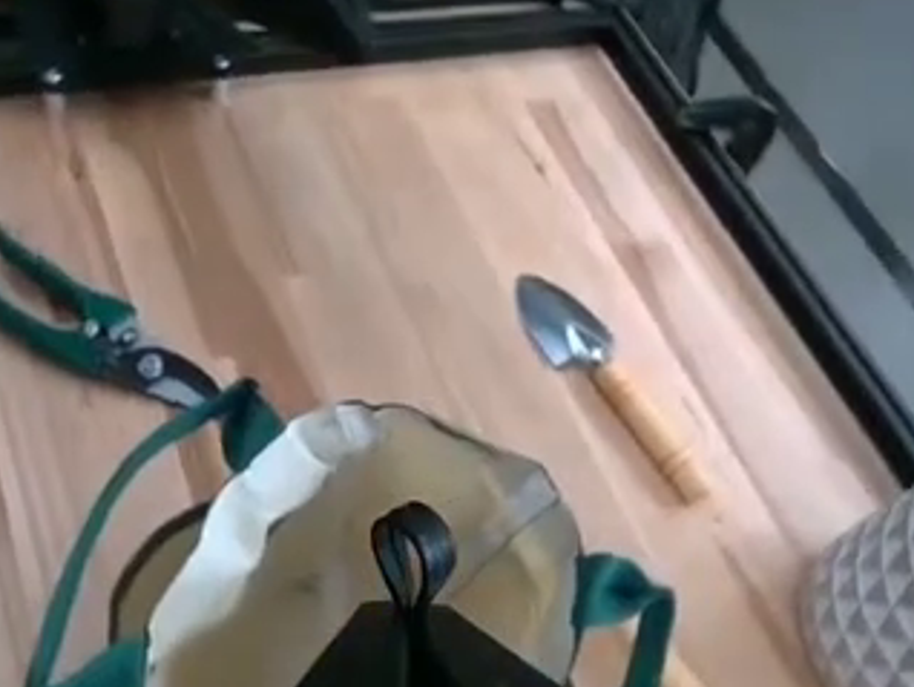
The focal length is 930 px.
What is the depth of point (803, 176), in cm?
212.7
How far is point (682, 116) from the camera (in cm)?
64.9
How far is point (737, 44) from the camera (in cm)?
229.8
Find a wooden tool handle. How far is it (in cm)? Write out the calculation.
Pixel: (674, 458)
Endpoints: (601, 366), (705, 497)
Size in pixels = sqrt((705 - 601)^2 + (497 - 366)^2) = 167 px
Physical size: about 9.4 cm
Distance from the camera = focal length * physical size / size in pixels = 930 * 9.4 / 167 = 52.3 cm
